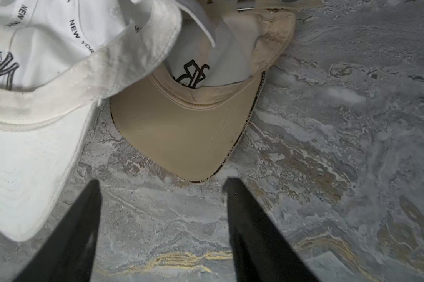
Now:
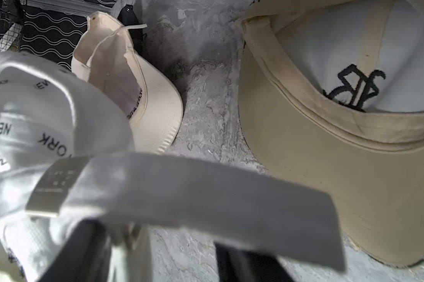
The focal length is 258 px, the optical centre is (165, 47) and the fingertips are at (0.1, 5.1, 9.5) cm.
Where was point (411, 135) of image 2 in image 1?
[220, 98]
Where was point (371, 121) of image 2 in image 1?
[200, 93]
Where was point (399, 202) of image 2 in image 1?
[209, 141]
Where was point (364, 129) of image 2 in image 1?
[196, 98]
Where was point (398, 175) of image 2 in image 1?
[211, 123]
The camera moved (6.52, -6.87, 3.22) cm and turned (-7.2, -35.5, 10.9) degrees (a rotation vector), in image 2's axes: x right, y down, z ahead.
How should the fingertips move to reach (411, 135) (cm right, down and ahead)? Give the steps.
Match in image 1: (220, 98)
Lens distortion: small
Without the rotation = (220, 98) rotated by (7.2, 35.5, -10.9) degrees = (454, 43)
Shift in y = 43 − 135 = -92 px
Pixels from centre = 43 − 47 = -4 px
Depth = (focal length × move down − pixels from centre × move ahead) / shift = (258 × (-6.87) − (-4) × 3.22) / (-92) = (-1772.46 − (-12.88)) / (-92) = -1759.58 / (-92) = 19.1 cm
Right of the camera ≈ 18.3 cm
Down from the camera ≈ 6.1 cm
Offset = (right, down, depth) − fingertips = (18.3, 6.1, 19.1) − (0.1, 5.1, 9.5) = (18.2, 1.0, 9.6) cm
Between the fingers? no
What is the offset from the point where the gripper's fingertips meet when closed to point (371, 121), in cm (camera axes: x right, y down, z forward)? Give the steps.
Match in image 1: (200, 93)
Lens distortion: small
Without the rotation = (200, 93) rotated by (7.2, 35.5, -10.9) degrees = (413, 40)
Shift in y = 40 − 121 = -81 px
Pixels from centre = 40 − 47 = -7 px
Depth = (focal length × move down − pixels from centre × move ahead) / shift = (258 × (-6.87) − (-7) × 3.22) / (-81) = (-1772.46 − (-22.54)) / (-81) = -1749.92 / (-81) = 21.6 cm
Right of the camera ≈ 17.3 cm
Down from the camera ≈ 5.8 cm
Offset = (right, down, depth) − fingertips = (17.3, 5.8, 21.6) − (0.1, 5.1, 9.5) = (17.2, 0.7, 12.1) cm
Between the fingers? no
